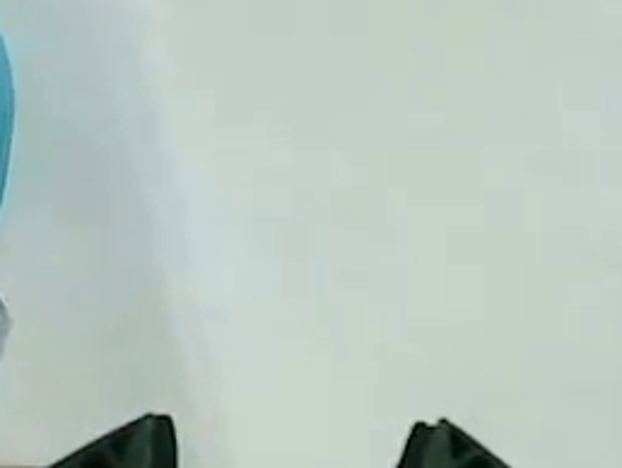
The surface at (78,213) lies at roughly 214mm from the camera.
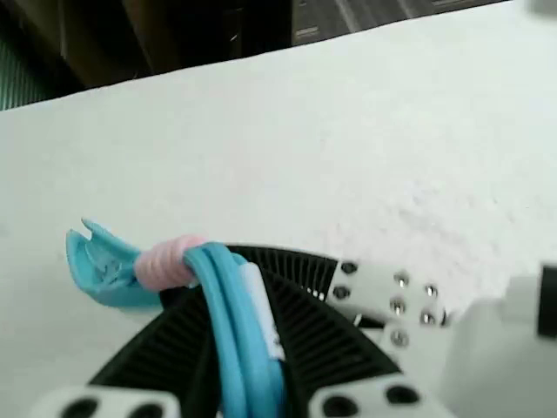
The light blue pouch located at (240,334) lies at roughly 101mm from the camera.
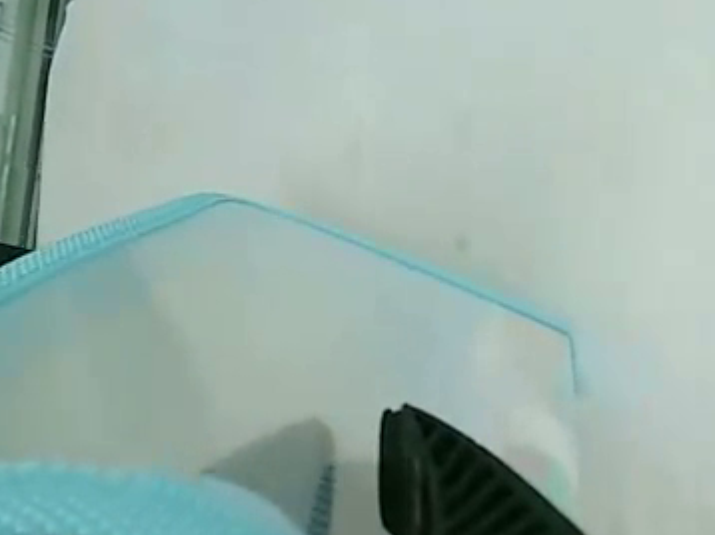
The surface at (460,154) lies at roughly 342mm from the camera.
